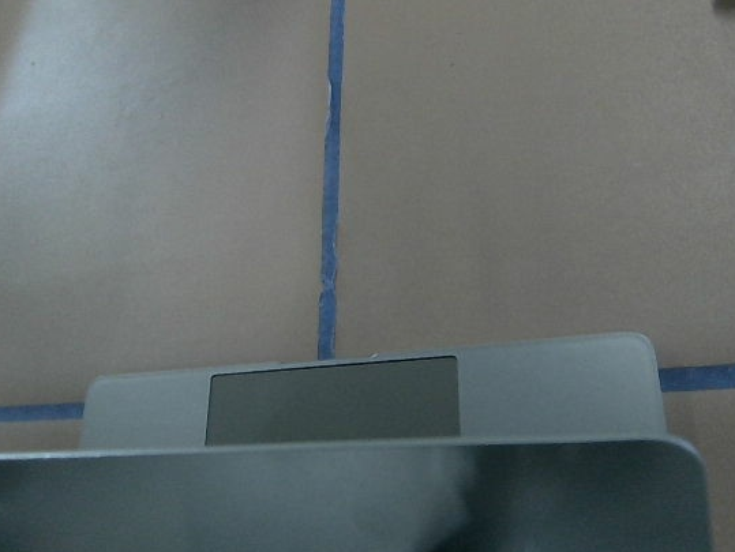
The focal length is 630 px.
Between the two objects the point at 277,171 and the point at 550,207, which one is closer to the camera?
the point at 550,207

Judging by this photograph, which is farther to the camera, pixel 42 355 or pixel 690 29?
pixel 42 355

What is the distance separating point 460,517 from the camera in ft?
0.463

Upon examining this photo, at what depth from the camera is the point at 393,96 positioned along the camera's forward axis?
37.0 centimetres

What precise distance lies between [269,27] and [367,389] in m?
0.264

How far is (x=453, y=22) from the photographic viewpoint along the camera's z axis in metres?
0.371

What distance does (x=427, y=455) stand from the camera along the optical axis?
0.455 ft

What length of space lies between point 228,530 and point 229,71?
1.135 feet

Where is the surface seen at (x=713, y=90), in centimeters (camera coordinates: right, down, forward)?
(16.5, -8.8, 29.7)

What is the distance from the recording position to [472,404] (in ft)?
0.928

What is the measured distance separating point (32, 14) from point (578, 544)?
604 millimetres

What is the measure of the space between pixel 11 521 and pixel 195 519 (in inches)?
2.14

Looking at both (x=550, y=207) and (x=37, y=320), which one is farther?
(x=37, y=320)

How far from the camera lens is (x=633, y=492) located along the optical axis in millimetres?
132

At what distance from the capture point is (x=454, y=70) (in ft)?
1.176

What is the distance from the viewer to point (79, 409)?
1.251 feet

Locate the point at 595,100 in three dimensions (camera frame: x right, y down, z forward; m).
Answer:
(0.116, -0.089, 0.319)
